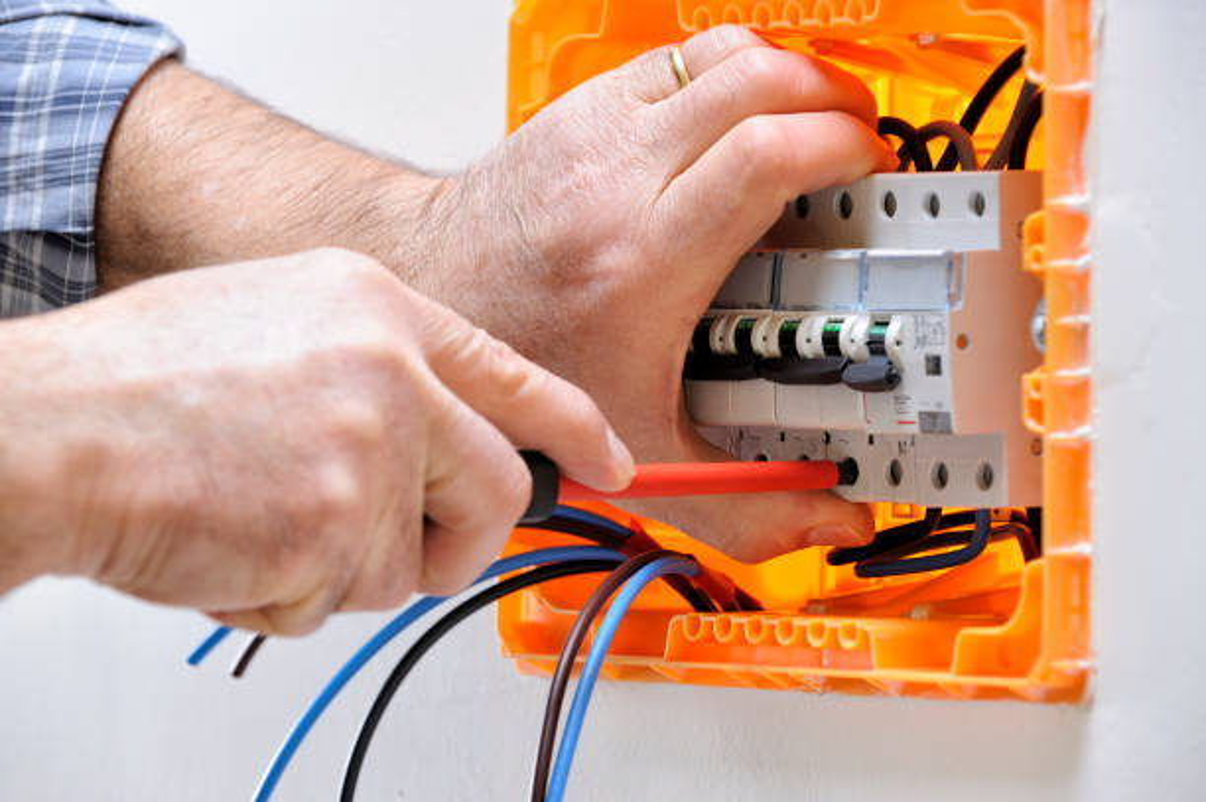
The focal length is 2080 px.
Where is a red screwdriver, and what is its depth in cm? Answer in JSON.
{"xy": [682, 479], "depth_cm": 50.6}
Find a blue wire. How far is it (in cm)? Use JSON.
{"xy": [556, 515], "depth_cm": 57.2}
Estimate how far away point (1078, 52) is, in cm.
48.8
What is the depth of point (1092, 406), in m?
0.48
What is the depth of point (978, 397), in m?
0.52
